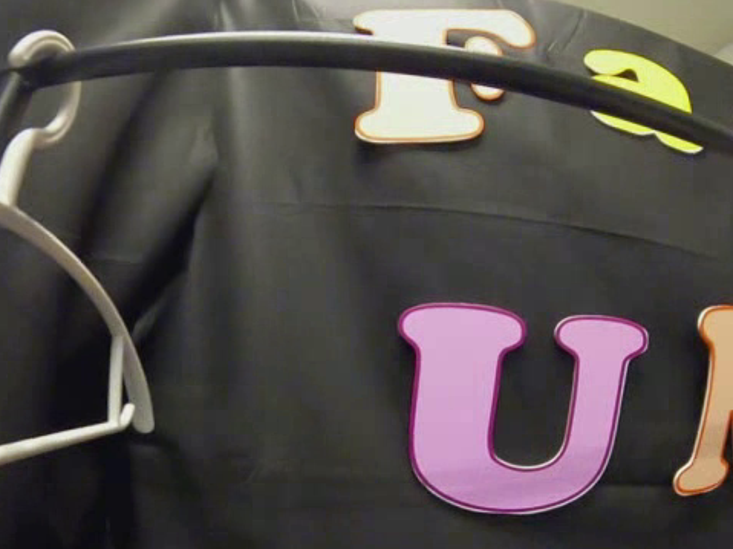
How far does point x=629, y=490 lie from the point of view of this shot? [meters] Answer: 0.515
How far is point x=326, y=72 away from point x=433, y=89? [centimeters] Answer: 15.7
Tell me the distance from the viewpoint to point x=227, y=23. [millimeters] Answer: 713
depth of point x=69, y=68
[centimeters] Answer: 15.5
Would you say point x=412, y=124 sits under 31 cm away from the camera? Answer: No
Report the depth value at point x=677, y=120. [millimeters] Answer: 189
